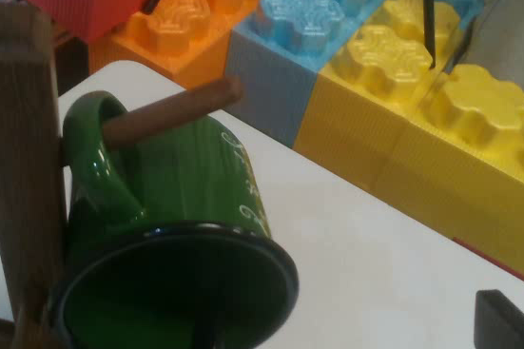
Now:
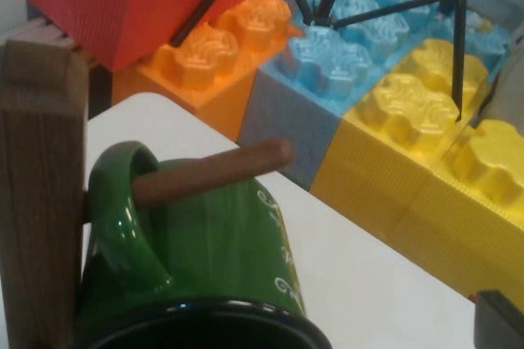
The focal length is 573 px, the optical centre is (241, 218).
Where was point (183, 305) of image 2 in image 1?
[157, 230]
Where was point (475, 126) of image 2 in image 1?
[448, 72]
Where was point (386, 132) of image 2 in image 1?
[362, 84]
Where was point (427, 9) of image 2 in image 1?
out of view
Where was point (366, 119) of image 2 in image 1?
[342, 72]
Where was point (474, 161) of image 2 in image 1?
[448, 106]
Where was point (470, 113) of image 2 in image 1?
[443, 60]
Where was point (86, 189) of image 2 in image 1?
[60, 136]
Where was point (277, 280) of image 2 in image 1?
[241, 207]
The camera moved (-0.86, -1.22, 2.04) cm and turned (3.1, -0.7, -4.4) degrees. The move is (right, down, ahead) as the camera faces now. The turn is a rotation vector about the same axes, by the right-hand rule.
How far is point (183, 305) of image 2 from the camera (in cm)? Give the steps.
In image 1: (157, 230)
Lens distortion: small
Corrected for the turn = (157, 230) rotated by (-3.1, 0.7, 4.4) degrees = (162, 255)
Disparity in y = 255 − 305 = -50 px
Pixels from centre = 255 − 218 = 37 px
Depth = (focal length × move down − pixels from centre × move ahead) ÷ disparity = (573 × (-1.22) − 37 × 2.04) ÷ (-50) = (-699.06 − 75.48) ÷ (-50) = -774.54 ÷ (-50) = 15.5 cm
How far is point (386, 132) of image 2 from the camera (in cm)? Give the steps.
In image 1: (362, 84)
Lens distortion: small
Corrected for the turn = (362, 84) rotated by (-3.1, 0.7, 4.4) degrees = (377, 126)
Disparity in x = 377 − 386 = -9 px, too small to triangulate
Estimated depth ≈ 82.4 cm
